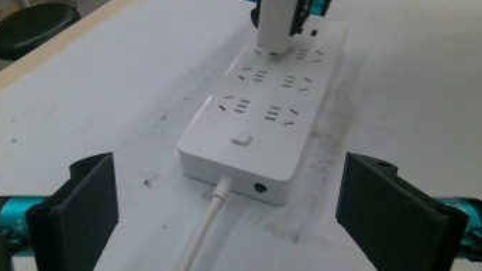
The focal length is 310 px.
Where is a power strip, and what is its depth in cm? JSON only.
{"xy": [247, 136], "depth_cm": 22.1}
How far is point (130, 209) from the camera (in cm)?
23.1
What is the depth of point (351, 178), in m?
0.10
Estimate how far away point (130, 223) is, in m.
0.22
